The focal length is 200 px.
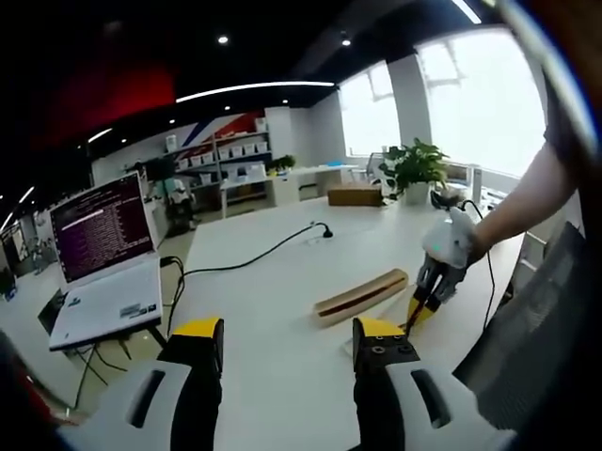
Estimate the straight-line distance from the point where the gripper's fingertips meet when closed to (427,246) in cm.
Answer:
21.4

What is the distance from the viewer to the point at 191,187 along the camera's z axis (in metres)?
5.104

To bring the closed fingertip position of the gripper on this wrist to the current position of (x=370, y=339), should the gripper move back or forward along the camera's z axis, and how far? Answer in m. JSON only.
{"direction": "back", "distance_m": 0.043}

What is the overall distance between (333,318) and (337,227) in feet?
1.637

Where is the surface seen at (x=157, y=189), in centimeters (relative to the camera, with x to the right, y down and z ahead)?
(-293.5, -84.6, 344.7)

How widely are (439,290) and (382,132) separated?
12.716 feet

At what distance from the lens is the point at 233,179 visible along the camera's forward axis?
3.545 m

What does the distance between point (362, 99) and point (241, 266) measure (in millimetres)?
4340

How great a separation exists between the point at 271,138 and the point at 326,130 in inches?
64.78

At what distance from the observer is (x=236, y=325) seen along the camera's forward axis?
0.376 meters

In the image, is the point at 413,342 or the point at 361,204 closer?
the point at 413,342

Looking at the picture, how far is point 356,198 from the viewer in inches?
41.10

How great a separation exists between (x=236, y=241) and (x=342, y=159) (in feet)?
15.079

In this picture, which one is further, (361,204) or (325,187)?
(325,187)

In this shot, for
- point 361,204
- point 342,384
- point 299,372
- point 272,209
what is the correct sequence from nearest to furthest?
point 342,384 < point 299,372 < point 361,204 < point 272,209

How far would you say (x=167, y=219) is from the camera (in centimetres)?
381.3

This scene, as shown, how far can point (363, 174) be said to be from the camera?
3.095m

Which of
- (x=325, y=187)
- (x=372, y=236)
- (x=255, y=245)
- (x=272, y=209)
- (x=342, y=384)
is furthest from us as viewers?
(x=325, y=187)

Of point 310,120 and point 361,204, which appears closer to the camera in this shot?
point 361,204

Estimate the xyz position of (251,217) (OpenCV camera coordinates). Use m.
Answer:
(-0.249, -0.066, 1.111)

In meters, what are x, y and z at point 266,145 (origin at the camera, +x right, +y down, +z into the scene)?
(-0.839, -2.435, 5.391)

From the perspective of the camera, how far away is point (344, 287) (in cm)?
45.9

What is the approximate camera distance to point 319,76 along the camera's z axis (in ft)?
12.083

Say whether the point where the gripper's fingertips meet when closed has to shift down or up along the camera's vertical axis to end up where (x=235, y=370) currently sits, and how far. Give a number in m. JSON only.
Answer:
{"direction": "down", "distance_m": 0.194}

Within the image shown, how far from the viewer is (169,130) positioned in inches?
187.83

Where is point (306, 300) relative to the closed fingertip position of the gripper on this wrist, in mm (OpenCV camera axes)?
(27, 112, 310)

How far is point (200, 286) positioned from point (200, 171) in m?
5.521
